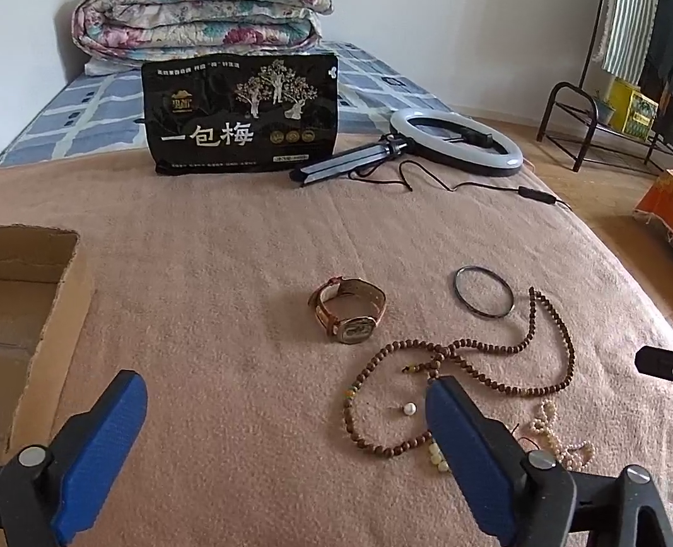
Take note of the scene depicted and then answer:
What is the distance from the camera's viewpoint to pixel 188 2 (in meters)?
0.82

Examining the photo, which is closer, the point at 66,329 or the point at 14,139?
the point at 66,329

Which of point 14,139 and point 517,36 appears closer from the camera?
point 14,139

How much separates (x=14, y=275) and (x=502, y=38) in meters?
2.13

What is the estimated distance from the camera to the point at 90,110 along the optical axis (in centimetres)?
65.3

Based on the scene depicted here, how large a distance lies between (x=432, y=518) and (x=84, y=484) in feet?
0.72

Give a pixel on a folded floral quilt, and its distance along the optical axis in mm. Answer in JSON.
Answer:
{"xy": [199, 13], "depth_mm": 846}

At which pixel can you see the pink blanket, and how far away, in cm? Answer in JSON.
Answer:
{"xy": [218, 253], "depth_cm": 36.0}

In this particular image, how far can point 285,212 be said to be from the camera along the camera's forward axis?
42.3 cm

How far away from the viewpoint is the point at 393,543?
194 millimetres

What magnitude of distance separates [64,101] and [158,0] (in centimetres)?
37.7

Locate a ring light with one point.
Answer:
(455,136)

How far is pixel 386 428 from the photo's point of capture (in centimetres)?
25.5

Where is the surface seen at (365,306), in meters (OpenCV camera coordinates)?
(0.025, 0.028, 0.336)

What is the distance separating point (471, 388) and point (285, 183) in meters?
0.32

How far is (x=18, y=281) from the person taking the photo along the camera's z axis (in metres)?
0.28

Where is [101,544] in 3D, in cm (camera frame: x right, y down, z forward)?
(-13.3, 16.4, 15.8)

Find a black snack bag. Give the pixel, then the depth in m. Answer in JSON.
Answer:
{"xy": [241, 114], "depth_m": 0.430}

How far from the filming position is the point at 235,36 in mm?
925

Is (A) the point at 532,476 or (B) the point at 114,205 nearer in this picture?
(A) the point at 532,476

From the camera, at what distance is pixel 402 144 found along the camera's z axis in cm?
57.5
